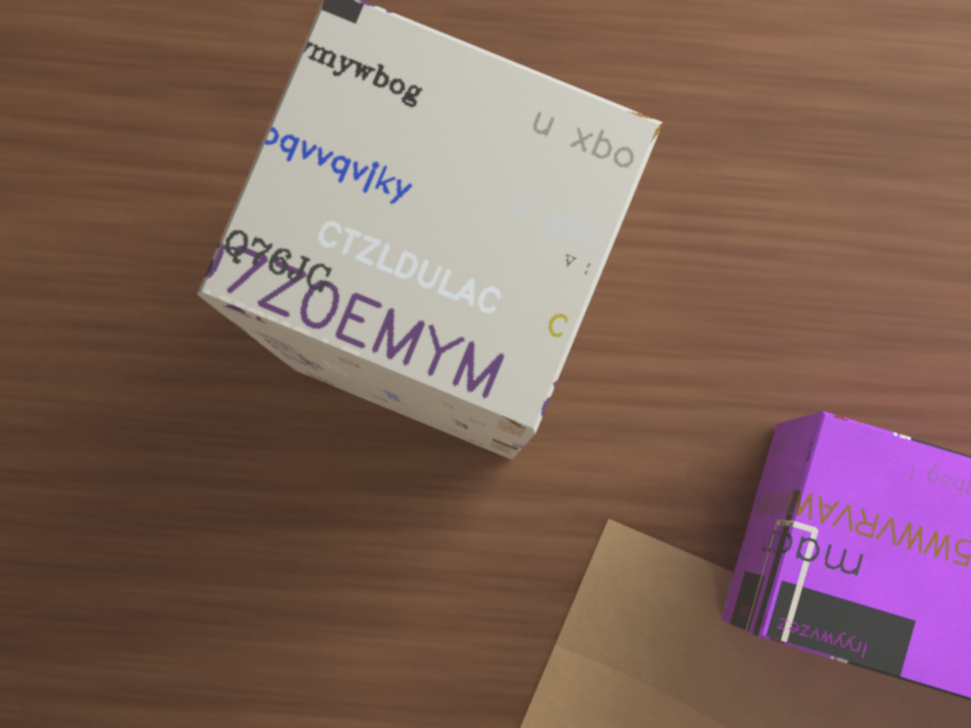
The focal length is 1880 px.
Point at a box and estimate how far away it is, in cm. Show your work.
Location: (427, 223)
Edges: (256, 155), (592, 293)
Size in the image = sqrt((592 - 256)^2 + (293 - 155)^2) = 363 px
True size ≈ 7.2 cm
Depth = focal length * true size / size in the image = 1880 * 7.2 / 363 = 37.3 cm
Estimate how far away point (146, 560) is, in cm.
57.7
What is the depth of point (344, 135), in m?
0.375
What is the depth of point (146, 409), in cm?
58.0
